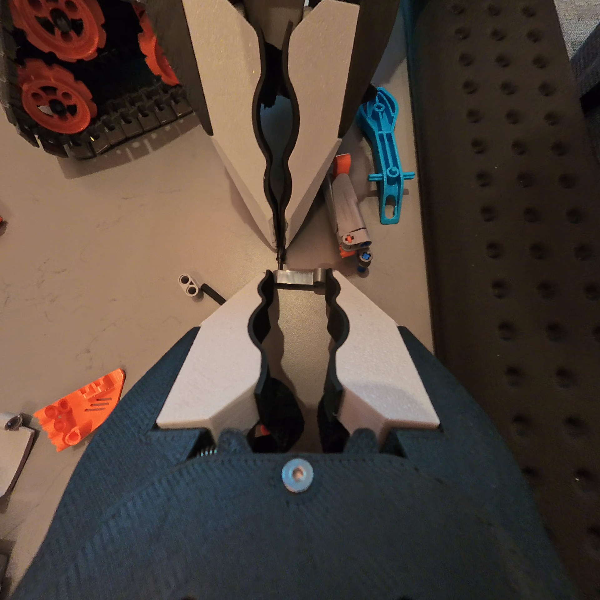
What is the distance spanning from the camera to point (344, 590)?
37 mm

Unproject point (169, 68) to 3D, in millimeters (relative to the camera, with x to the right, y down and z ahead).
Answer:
(-84, -149, 162)

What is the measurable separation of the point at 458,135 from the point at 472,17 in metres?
0.094

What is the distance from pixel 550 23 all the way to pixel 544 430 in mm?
253

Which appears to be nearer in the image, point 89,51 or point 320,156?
point 320,156

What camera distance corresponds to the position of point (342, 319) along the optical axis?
0.320ft

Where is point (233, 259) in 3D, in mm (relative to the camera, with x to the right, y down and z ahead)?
(-42, -25, 158)

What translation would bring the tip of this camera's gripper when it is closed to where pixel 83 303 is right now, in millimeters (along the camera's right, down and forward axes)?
(-131, 18, 1)

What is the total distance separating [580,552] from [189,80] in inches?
9.90

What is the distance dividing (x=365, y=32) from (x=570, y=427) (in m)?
0.189

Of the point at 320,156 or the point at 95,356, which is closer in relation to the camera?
the point at 320,156

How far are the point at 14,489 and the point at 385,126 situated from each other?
0.300 metres

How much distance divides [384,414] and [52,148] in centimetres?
23.6

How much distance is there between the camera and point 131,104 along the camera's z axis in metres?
0.174

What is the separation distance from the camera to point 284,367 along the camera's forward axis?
144 millimetres

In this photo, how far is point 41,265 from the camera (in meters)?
0.157

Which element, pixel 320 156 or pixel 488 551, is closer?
pixel 488 551

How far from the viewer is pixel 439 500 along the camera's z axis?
0.046 meters

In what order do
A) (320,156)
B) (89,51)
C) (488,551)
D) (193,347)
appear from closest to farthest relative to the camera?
1. (488,551)
2. (193,347)
3. (320,156)
4. (89,51)

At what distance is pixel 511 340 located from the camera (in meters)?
0.125

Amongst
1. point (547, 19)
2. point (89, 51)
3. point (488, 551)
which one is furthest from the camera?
point (547, 19)

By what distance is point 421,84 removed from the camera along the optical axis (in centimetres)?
16.8

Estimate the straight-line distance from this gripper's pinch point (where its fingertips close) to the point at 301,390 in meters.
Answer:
0.067

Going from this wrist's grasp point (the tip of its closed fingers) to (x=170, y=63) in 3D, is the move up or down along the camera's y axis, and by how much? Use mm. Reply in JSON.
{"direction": "up", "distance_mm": 74}

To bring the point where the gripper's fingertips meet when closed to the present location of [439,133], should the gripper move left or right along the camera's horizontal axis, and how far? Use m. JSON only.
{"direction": "right", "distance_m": 0.086}

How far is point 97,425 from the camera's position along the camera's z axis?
13.5 cm

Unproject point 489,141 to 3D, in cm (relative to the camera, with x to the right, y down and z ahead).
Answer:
(11.2, -9.4, 14.9)
